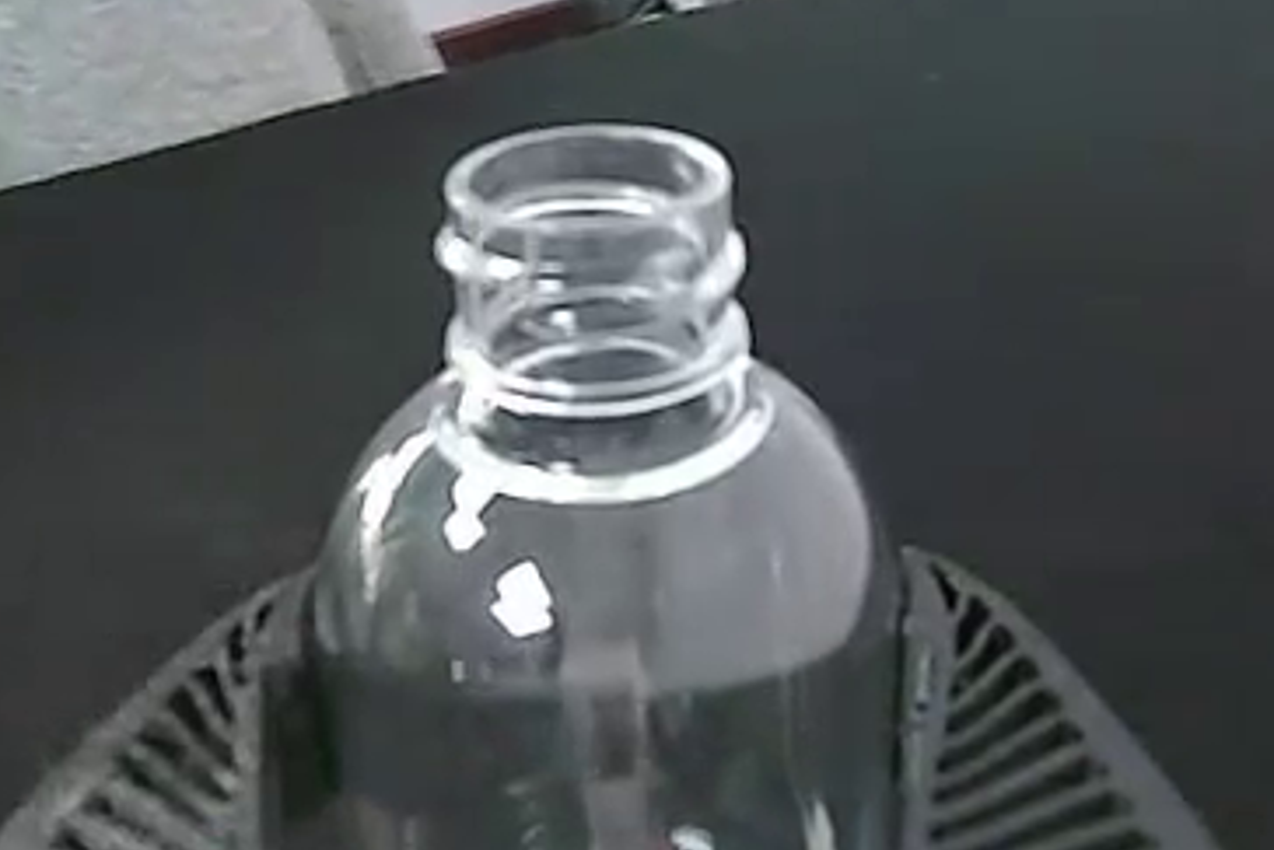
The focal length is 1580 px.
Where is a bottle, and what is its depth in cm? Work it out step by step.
Location: (607, 613)
Endpoints: (313, 659), (897, 659)
Size in pixels = 897 - 313 = 584 px
Physical size ≈ 4.3 cm
Distance from the camera = focal length · physical size / size in pixels = 1580 · 4.3 / 584 = 11.6 cm
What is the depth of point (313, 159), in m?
0.44
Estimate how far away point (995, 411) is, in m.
0.33
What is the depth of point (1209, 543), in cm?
29.3
